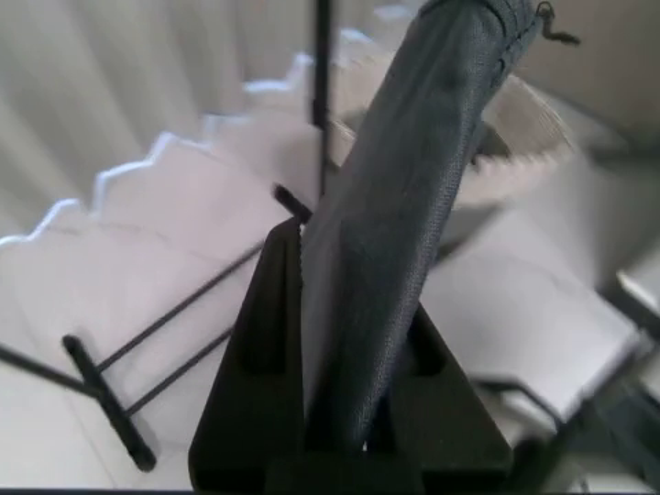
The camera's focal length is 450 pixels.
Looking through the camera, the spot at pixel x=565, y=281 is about 1.25 m away.
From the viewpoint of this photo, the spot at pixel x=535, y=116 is 0.98 m away.
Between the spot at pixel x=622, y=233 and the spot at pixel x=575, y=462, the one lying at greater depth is the spot at pixel x=622, y=233.
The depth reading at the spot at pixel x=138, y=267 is 1.21 m.
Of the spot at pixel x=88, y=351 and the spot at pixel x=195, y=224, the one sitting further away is the spot at pixel x=195, y=224.
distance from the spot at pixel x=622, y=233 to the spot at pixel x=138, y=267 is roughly 1.37 m
